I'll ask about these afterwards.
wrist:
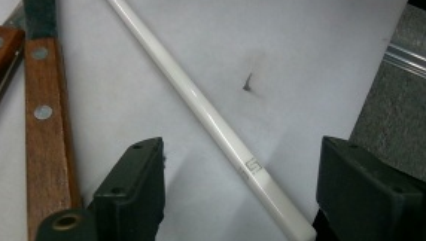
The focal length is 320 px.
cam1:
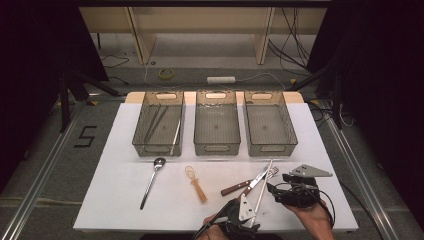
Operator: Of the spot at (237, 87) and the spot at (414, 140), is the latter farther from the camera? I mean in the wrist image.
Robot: yes
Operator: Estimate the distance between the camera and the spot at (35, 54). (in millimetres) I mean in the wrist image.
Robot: 127 mm
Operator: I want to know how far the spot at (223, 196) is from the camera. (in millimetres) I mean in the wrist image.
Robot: 112 mm
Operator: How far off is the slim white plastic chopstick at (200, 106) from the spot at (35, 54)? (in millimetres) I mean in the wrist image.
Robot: 67 mm
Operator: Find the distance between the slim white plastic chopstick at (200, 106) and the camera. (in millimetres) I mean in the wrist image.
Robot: 127 mm
